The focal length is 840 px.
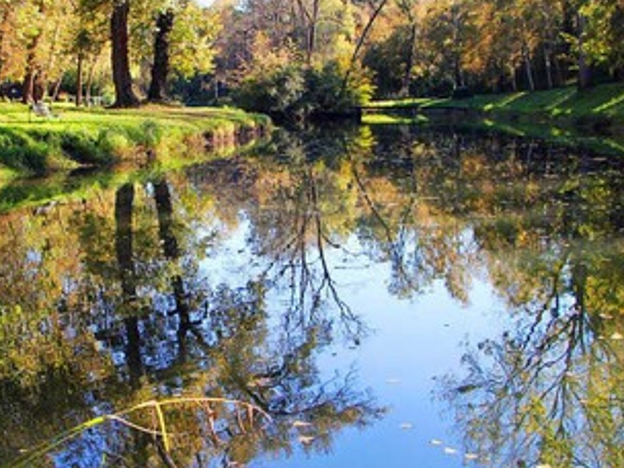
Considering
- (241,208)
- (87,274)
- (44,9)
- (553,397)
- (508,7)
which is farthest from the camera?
(508,7)

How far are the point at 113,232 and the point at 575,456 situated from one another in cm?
815

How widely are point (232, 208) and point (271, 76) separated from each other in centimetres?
3168

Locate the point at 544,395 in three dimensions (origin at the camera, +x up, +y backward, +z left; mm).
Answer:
(-1082, -5876, -1557)

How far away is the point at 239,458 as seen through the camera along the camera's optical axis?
4832 mm

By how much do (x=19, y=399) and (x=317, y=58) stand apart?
2195 inches

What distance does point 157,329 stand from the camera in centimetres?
717

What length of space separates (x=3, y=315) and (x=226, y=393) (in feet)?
9.47

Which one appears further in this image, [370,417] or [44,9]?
[44,9]

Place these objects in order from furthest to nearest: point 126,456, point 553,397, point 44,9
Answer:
point 44,9
point 553,397
point 126,456

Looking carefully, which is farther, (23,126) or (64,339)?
(23,126)

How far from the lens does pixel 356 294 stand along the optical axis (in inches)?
341

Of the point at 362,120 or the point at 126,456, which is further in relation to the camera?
the point at 362,120

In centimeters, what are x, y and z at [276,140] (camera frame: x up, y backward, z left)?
(369, -3300, 145)

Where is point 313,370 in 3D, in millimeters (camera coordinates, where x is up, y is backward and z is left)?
(-1012, -6311, 2)

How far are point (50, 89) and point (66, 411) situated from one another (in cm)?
6471

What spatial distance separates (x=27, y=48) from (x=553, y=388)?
4070cm

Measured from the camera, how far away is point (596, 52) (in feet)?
121

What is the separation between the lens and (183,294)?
8.43m

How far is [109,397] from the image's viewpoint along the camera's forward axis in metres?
5.52

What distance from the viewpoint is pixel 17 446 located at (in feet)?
15.7

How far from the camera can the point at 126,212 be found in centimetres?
1383

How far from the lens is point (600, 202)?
14052mm
